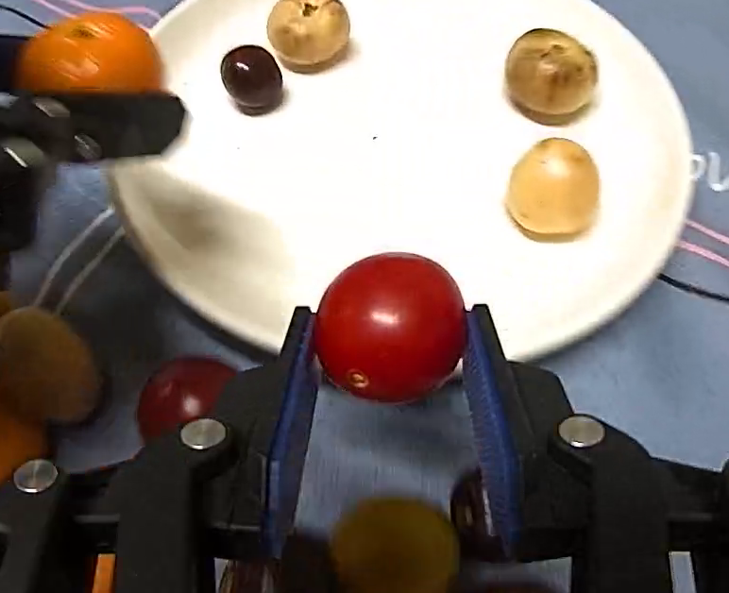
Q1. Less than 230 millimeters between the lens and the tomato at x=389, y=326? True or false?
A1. True.

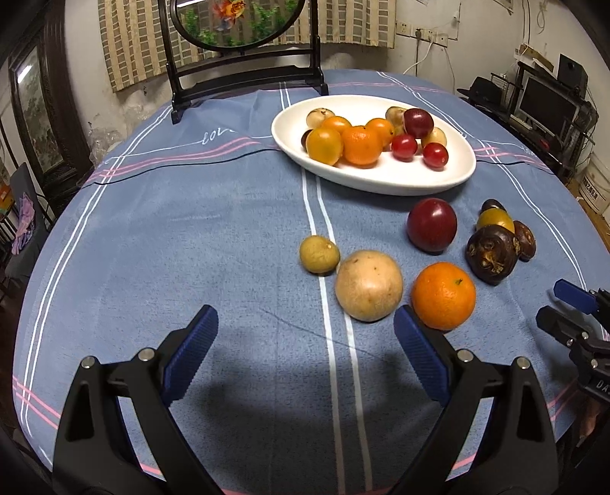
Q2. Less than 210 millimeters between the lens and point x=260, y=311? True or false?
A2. True.

